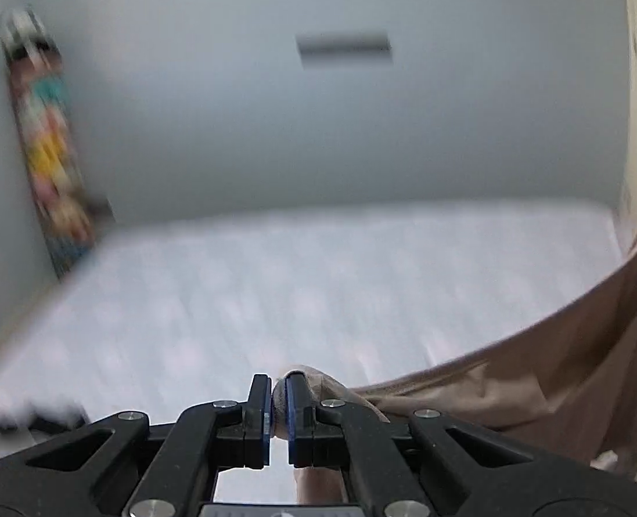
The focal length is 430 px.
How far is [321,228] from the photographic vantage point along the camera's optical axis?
127.4 centimetres

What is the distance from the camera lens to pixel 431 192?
2030 millimetres

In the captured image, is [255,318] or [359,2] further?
[359,2]

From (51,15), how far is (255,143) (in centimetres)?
129.1

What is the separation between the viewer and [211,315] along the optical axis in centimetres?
87.3

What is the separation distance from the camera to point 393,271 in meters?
1.01

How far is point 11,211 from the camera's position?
5.353 feet

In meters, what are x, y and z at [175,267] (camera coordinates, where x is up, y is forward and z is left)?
(-0.022, 1.095, 0.371)

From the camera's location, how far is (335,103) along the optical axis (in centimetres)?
189.8

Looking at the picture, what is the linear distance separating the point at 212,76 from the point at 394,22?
87.3 cm

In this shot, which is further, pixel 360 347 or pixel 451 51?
pixel 451 51

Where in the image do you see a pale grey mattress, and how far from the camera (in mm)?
[308,289], 951 mm

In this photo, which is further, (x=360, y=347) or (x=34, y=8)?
(x=34, y=8)

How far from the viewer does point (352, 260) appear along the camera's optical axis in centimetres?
107.3

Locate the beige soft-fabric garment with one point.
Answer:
[569,376]

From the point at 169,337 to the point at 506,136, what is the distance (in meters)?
1.83

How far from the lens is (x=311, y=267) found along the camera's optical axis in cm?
104.9

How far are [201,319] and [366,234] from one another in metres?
0.55

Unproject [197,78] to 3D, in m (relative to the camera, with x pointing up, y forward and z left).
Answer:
(0.838, 1.829, 0.541)
